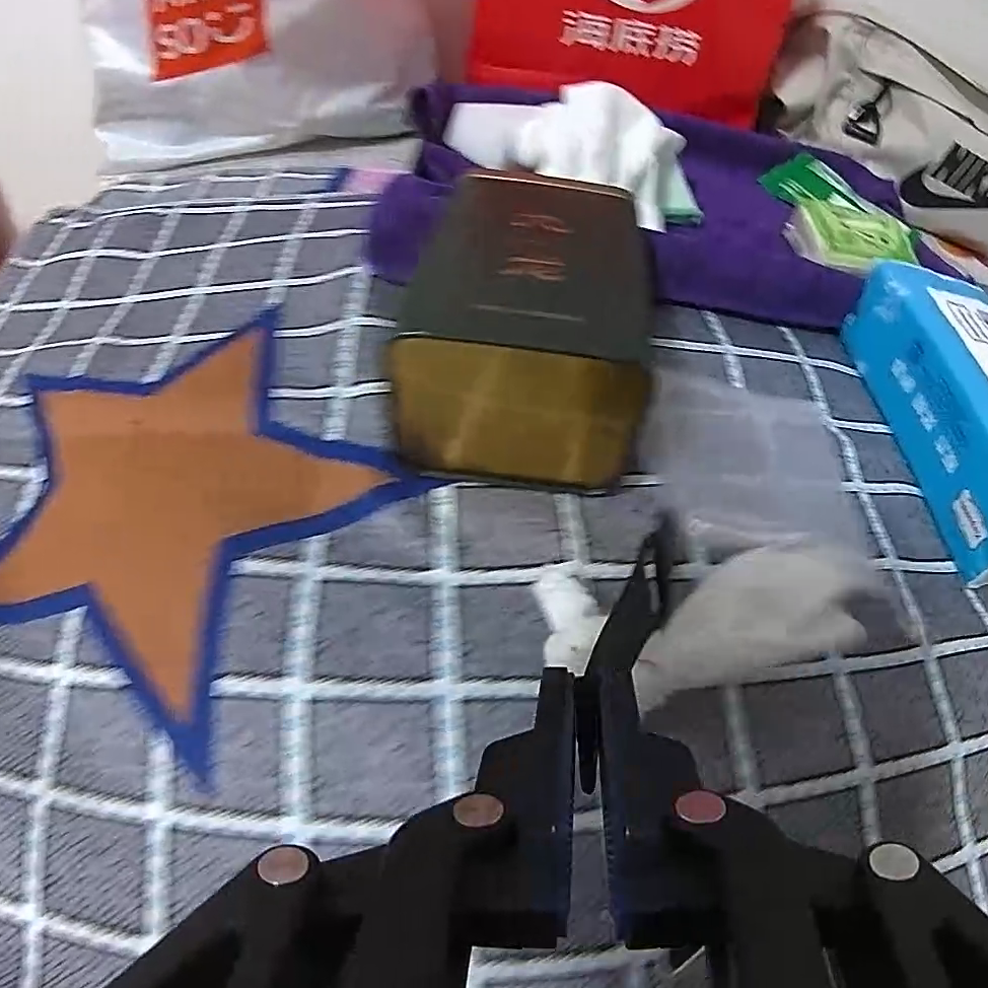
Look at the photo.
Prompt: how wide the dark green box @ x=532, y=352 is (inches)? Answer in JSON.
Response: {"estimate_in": 3.0}

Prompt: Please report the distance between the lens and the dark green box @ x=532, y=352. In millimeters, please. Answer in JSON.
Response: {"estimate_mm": 168}

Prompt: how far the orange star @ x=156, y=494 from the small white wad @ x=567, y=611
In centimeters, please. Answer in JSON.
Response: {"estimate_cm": 15.0}

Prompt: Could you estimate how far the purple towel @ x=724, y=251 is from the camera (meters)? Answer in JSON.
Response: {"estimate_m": 0.274}

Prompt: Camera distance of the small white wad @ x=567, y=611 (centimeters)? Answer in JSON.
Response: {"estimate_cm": 19.0}

